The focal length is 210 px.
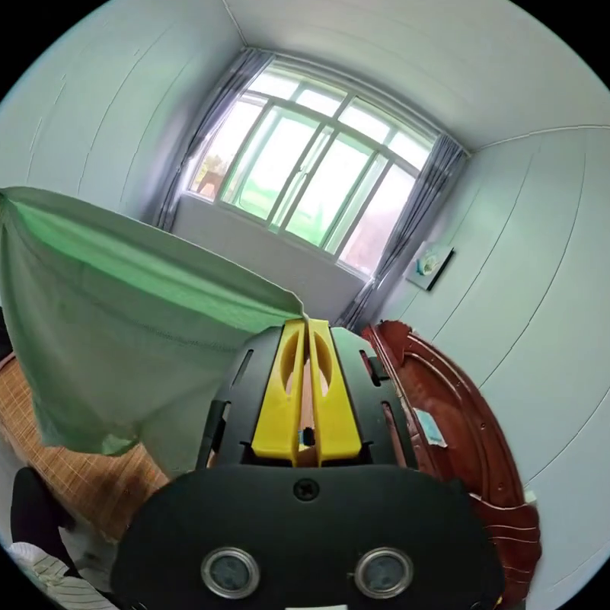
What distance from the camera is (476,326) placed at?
108.6 centimetres

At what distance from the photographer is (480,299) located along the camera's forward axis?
1.11 meters

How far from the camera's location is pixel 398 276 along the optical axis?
7.750 ft

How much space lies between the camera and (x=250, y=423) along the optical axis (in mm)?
62

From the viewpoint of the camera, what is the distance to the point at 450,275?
1510 mm

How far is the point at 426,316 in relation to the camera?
1.65m

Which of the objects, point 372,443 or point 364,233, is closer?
point 372,443

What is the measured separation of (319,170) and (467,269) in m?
1.85

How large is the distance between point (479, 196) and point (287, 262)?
2114mm

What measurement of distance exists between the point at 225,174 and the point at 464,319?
2781 millimetres

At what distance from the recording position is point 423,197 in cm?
196.9

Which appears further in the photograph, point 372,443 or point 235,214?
point 235,214

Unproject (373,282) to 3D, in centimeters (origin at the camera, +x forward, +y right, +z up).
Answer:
(247.2, 82.2, 28.6)

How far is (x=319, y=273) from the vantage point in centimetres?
249.2

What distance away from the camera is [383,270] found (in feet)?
7.82

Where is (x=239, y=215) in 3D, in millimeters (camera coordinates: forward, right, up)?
(2335, -767, 1066)

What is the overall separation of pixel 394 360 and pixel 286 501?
5.930ft

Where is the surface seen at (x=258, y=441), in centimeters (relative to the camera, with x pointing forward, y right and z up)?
(5.7, -1.5, -4.2)

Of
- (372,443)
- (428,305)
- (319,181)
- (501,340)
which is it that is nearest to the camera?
(372,443)

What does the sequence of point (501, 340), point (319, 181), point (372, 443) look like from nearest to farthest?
point (372, 443) → point (501, 340) → point (319, 181)

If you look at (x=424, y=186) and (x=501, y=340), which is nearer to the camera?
(x=501, y=340)

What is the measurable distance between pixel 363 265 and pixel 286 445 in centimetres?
264.4

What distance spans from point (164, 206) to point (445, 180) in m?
3.23
